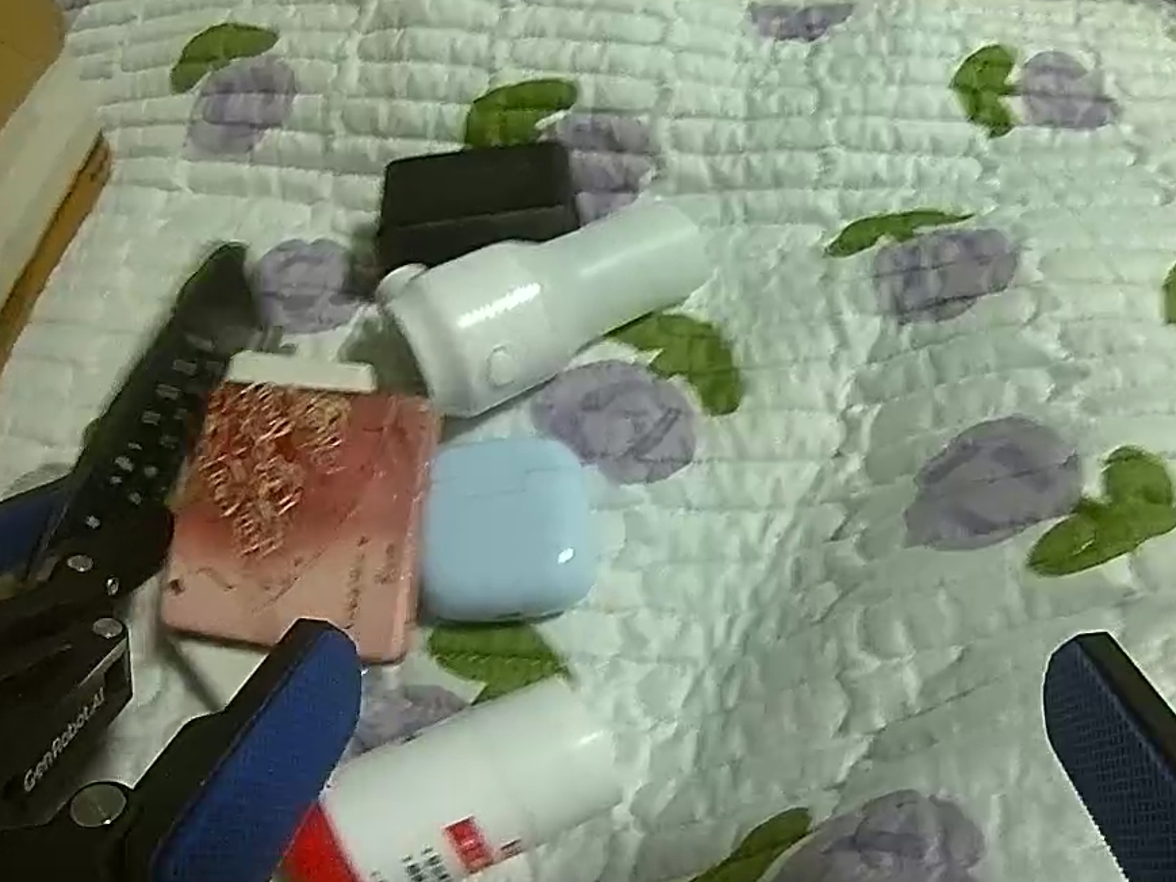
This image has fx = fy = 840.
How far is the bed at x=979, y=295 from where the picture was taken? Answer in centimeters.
24.6
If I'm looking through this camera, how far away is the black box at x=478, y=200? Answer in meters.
0.250
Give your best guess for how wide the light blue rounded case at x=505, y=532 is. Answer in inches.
1.8
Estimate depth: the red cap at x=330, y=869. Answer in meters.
0.139
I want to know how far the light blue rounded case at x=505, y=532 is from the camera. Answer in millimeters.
202
